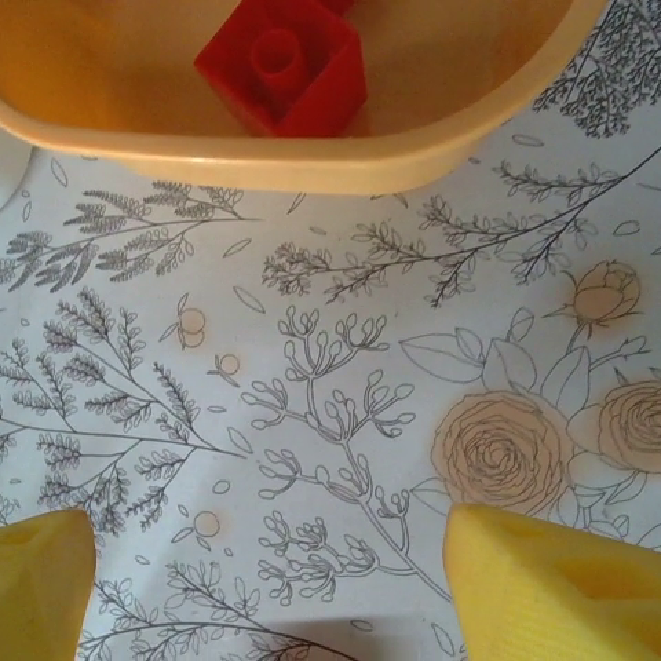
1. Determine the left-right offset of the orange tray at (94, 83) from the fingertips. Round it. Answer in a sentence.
With respect to the gripper tips, the lateral displacement of the orange tray at (94, 83) is 6 cm left.
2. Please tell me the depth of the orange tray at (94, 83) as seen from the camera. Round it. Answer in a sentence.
The distance between the camera and the orange tray at (94, 83) comes out to 19 cm.
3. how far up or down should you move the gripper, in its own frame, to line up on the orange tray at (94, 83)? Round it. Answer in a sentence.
To line the gripper up with the orange tray at (94, 83) in its own frame, it must move 7 cm up.
